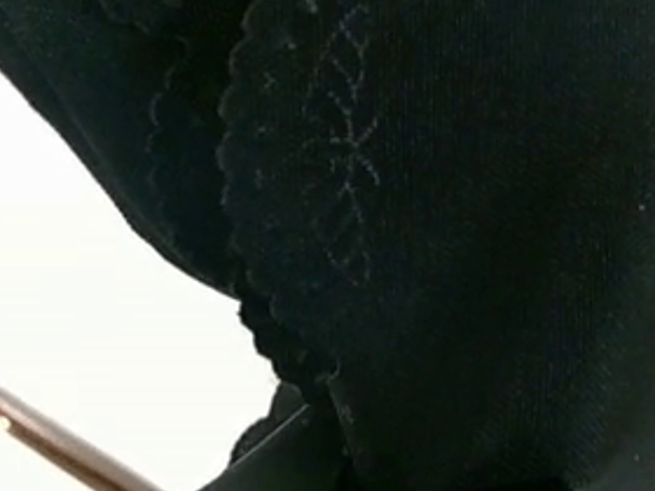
Operator: Okay, point x=83, y=220 versus point x=424, y=225: which one's closer to the camera? Answer in a sentence.
Robot: Of point x=83, y=220 and point x=424, y=225, the camera is closer to point x=424, y=225.
Operator: How far do you reckon point x=585, y=302 is from point x=83, y=220? Answer in a sentence.
Robot: The direct distance between point x=585, y=302 and point x=83, y=220 works out to 8.6 in.
Operator: Check whether the distance from the camera to point x=611, y=239 is below 8.8 in. (yes/no)
Robot: Yes.
Operator: Say how far point x=370, y=90 is from point x=129, y=316. Answer in a sentence.
Robot: The Euclidean distance from point x=370, y=90 to point x=129, y=316 measures 8.5 in.
Operator: How far is point x=611, y=239 to point x=490, y=393? Answer in a sentence.
Robot: Between point x=611, y=239 and point x=490, y=393, the distance is 0.9 in.
Operator: Estimate how far from the lens point x=490, y=393 is. Answer in a sentence.
Robot: The picture puts point x=490, y=393 at a depth of 3.8 in.
Operator: For this image, is the camera closer to point x=129, y=316 or not, when compared with point x=585, y=302? (yes/no)
Robot: No.
Operator: Range to point x=370, y=90? Answer in a sentence.
Robot: From where the picture was taken, point x=370, y=90 is about 3.9 in away.
